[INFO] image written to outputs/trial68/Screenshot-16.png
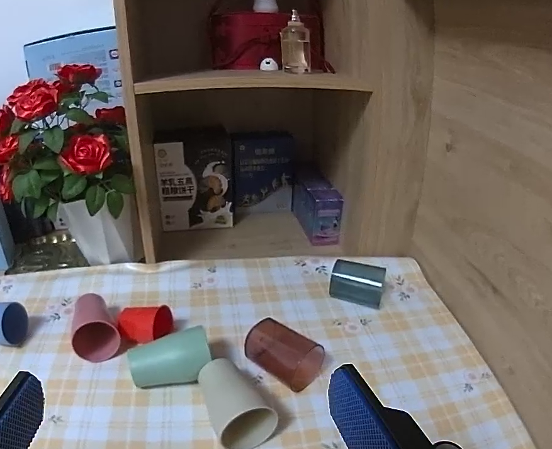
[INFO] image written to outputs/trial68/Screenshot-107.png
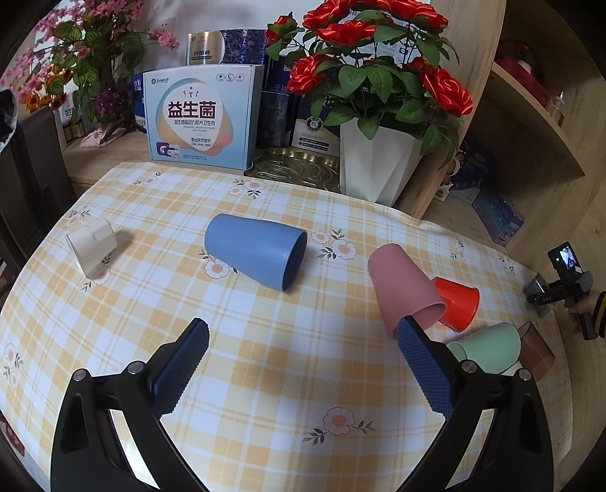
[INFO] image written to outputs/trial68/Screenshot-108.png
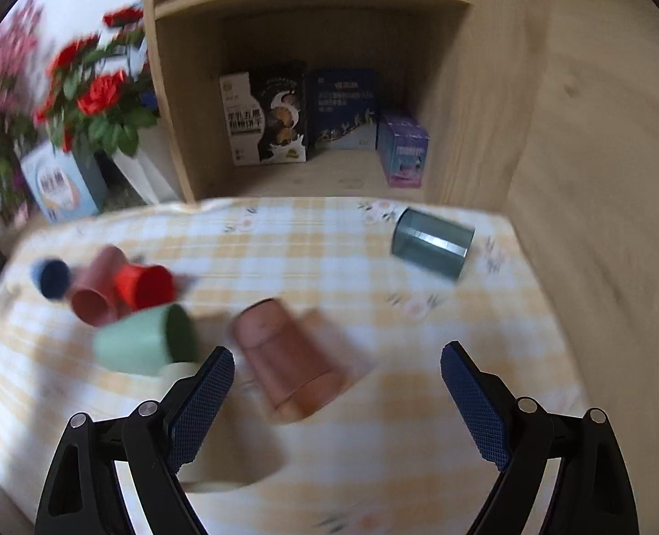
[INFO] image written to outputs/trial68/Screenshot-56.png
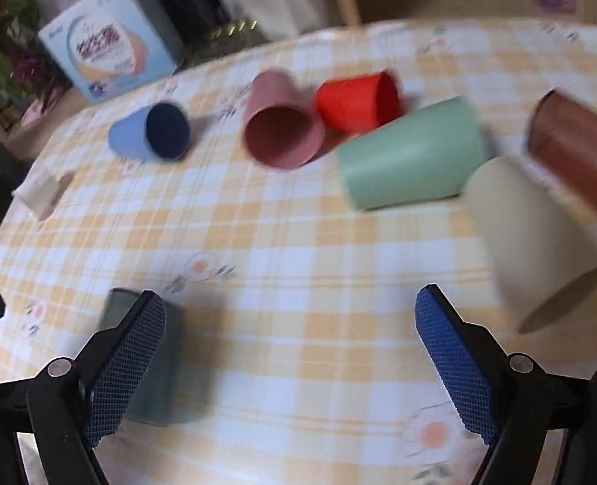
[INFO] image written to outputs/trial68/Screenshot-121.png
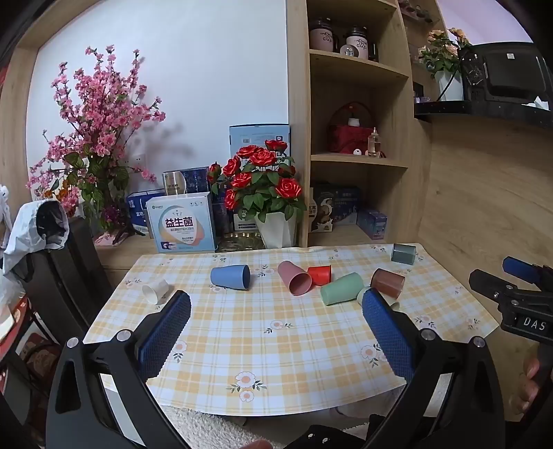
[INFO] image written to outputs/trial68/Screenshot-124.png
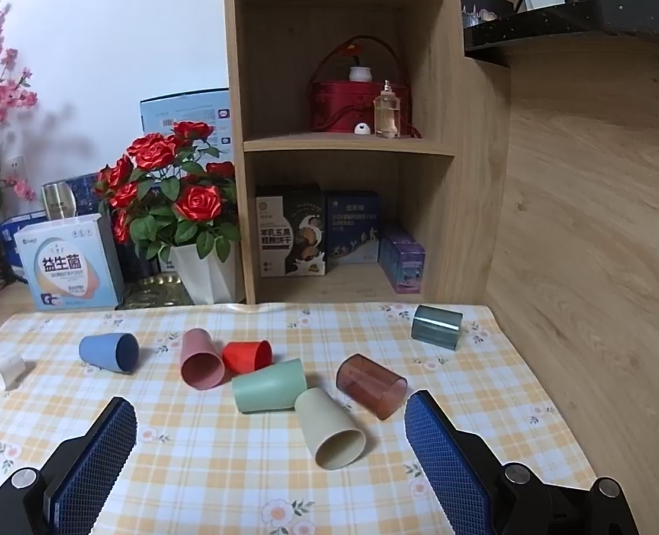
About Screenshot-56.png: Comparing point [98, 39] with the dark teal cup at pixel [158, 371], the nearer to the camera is the dark teal cup at pixel [158, 371].
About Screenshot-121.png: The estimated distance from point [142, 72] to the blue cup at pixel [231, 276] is 45.7 inches.
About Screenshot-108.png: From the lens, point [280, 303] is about 9.6 inches away.
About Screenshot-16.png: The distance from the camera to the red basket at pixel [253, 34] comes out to 29.8 inches.
